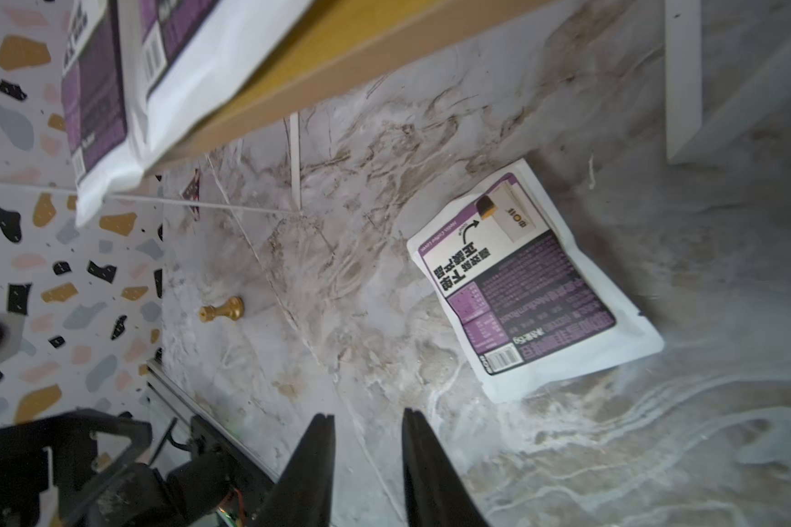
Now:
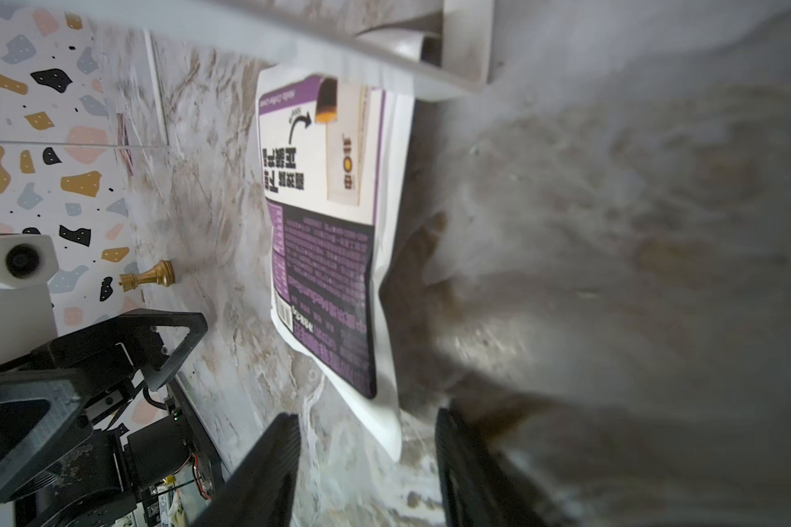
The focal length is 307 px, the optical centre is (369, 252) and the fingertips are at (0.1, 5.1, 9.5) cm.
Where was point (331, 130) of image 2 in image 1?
[497, 214]
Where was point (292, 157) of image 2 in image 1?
[471, 248]
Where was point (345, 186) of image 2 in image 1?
[522, 227]
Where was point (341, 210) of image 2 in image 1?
[526, 238]
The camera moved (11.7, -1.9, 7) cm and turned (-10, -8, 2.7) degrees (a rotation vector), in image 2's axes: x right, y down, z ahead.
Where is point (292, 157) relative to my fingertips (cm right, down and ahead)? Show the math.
Same point in image 1: (471, 248)
Lens distortion: small
With the camera's turn undone = (471, 248) rotated by (10, 8, -2.7) degrees = (522, 185)
Shift in x = 522 - 292 = 230 px
Pixels from centre = 522 - 369 = 153 px
Depth = (focal length * move right - pixels from centre * move ahead) / shift = (307 * 11.7 - 153 * 7) / 230 = (3591.9 - 1071) / 230 = 2520.9 / 230 = 11.0 cm
Right of the camera: about -2.7 cm
Down from the camera: about -3.2 cm
From the fingertips = (right, down, depth) - fingertips = (-2.7, -3.2, 11.0) - (0.1, 5.1, 9.5) = (-2.8, -8.3, 1.5) cm
Between the fingers? no
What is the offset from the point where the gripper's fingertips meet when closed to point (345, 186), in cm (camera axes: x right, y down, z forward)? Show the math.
Same point in image 1: (522, 227)
Lens distortion: small
With the camera's turn undone = (522, 227) rotated by (10, 8, -2.7) degrees = (584, 158)
Shift in x = 584 - 345 = 239 px
Pixels from centre = 584 - 369 = 215 px
Depth = (focal length * move right - pixels from centre * move ahead) / shift = (307 * 11.7 - 215 * 7) / 239 = (3591.9 - 1505) / 239 = 2086.9 / 239 = 8.7 cm
Right of the camera: about -0.7 cm
Down from the camera: about -1.7 cm
From the fingertips = (right, down, depth) - fingertips = (-0.7, -1.7, 8.7) - (0.1, 5.1, 9.5) = (-0.8, -6.8, -0.8) cm
Between the fingers? no
